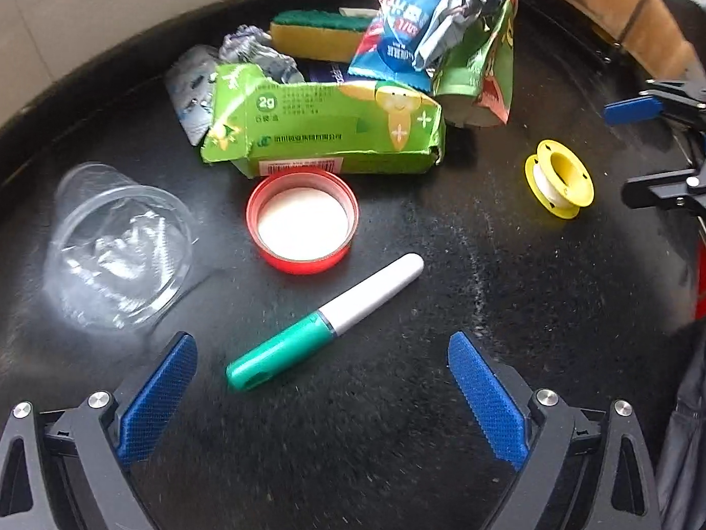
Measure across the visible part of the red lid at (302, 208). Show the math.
Real span ≈ 4.7 cm
Endpoints: (302, 168), (302, 274)
Span in pixels = 274 - 168 = 106 px
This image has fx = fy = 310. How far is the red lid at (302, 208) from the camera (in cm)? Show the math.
Depth = focal length * real span / span in pixels = 310 * 4.7 / 106 = 13.7 cm
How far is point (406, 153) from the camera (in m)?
0.134
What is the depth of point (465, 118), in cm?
16.0
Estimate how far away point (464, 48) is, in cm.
13.4
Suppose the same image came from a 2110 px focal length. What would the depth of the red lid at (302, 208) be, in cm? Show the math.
Depth = focal length * real span / span in pixels = 2110 * 4.7 / 106 = 93.6 cm
